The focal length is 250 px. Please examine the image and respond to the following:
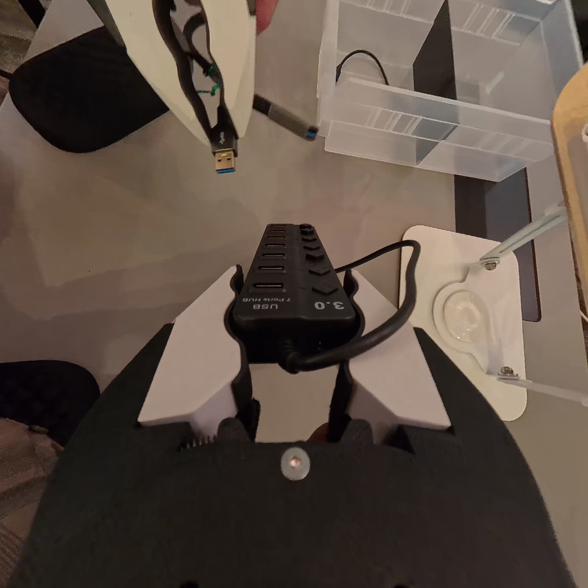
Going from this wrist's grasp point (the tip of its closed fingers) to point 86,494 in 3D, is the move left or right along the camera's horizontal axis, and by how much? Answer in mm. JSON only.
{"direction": "left", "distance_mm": 41}

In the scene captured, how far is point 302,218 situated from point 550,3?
1.375 feet

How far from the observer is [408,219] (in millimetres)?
330

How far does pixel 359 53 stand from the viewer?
0.37 metres

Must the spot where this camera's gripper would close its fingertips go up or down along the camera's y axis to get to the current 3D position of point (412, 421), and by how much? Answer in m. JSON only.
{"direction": "down", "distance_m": 0.047}

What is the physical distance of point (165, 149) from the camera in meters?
0.30

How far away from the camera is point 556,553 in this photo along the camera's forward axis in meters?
0.04

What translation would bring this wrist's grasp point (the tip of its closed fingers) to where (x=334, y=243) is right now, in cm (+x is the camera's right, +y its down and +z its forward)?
(5.0, -4.9, 15.5)

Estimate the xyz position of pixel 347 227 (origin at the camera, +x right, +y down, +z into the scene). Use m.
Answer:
(0.068, -0.085, 0.315)

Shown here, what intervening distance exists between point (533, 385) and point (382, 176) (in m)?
0.29

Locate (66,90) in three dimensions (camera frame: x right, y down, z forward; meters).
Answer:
(-0.257, -0.230, 0.279)

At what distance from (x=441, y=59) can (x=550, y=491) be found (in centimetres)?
53.4

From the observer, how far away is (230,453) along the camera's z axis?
0.05 m

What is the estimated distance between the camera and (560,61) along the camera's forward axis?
0.30 metres

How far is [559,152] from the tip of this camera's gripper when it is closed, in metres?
0.21

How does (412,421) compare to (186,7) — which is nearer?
(412,421)

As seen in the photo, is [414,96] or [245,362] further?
[414,96]

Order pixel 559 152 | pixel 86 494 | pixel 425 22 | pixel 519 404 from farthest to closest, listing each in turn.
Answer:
1. pixel 425 22
2. pixel 519 404
3. pixel 559 152
4. pixel 86 494

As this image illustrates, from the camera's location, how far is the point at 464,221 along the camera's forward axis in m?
0.34

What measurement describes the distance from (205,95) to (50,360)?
359mm

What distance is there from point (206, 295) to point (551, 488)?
1.429ft

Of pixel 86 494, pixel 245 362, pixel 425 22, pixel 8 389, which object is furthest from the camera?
pixel 425 22

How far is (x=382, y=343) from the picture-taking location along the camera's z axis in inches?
3.28

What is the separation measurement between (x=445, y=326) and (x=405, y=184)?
0.645 ft

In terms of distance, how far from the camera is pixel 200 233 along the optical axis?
0.29 metres

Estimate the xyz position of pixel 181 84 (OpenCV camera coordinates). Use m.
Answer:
(-0.063, -0.117, 0.138)

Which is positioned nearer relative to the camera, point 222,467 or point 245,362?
point 222,467
